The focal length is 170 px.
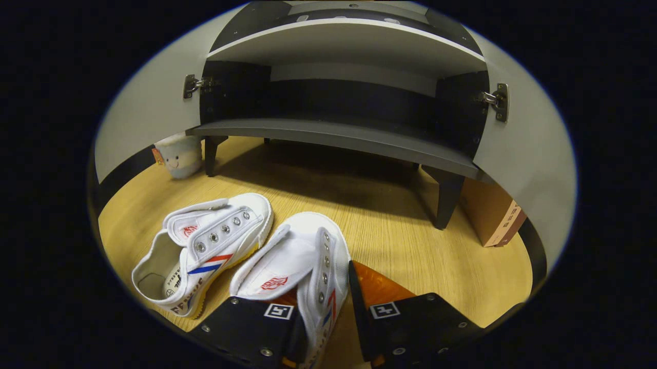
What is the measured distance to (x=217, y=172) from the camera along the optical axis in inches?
12.32

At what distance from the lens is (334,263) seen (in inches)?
5.03

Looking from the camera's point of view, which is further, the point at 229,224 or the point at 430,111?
the point at 430,111

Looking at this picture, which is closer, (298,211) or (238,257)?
(238,257)

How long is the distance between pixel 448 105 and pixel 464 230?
11.83 inches

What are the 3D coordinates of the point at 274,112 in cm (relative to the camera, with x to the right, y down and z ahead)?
(-12.6, -19.7, 32.2)

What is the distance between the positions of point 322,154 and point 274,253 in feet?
1.131

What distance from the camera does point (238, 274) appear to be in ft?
0.318

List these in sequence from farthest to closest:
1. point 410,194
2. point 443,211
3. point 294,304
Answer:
point 410,194 > point 443,211 > point 294,304

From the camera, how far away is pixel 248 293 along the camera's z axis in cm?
7.7

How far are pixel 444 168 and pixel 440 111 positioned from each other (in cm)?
27.9

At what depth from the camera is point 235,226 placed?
142mm

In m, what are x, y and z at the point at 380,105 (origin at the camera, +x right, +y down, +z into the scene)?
(0.138, -0.256, 0.380)

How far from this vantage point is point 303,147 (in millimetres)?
458

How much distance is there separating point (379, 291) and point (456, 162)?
6.78 inches

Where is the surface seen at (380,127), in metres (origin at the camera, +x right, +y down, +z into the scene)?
(0.085, -0.116, 0.250)

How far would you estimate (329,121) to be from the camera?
0.812ft

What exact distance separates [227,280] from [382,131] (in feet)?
0.989

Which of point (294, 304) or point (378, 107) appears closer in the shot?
point (294, 304)

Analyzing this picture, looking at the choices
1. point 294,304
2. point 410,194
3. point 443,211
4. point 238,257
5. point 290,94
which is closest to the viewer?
point 294,304

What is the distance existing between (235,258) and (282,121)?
0.713ft

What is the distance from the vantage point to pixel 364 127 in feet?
0.752

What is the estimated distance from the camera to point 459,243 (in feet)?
0.615
